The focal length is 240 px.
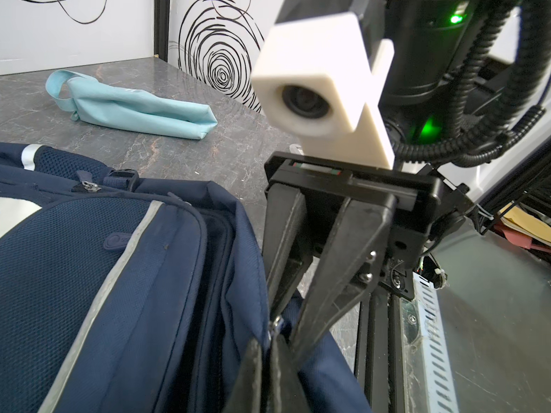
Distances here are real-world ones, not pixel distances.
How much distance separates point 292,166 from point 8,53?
64.4 centimetres

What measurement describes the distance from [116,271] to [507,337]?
56.6 centimetres

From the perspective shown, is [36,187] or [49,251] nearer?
[49,251]

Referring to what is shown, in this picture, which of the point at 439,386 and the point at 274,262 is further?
the point at 439,386

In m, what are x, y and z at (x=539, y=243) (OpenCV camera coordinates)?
(0.682, 0.089, 0.633)

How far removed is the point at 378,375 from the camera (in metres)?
0.28

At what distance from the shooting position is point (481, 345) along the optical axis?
36.3cm

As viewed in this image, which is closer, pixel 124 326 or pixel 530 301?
pixel 124 326

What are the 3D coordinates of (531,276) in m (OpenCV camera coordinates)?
(0.589, 0.151, 0.561)

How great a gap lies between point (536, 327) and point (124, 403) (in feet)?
2.12

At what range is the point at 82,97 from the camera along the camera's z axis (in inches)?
14.00

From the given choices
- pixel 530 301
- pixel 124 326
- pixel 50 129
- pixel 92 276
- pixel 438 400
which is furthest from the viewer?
pixel 530 301

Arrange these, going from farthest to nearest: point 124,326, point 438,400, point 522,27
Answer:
point 438,400 → point 124,326 → point 522,27

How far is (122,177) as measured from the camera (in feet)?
0.89

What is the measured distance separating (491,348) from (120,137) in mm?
679

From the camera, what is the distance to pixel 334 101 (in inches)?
3.02

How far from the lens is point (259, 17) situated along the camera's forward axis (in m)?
0.61

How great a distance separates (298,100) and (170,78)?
2.226 ft

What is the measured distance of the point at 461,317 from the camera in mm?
388

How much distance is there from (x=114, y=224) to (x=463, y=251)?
653mm

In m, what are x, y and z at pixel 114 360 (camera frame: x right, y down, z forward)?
(-0.088, 0.078, 0.122)

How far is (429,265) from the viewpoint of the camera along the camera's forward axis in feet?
1.50

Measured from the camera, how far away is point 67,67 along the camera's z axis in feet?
1.73
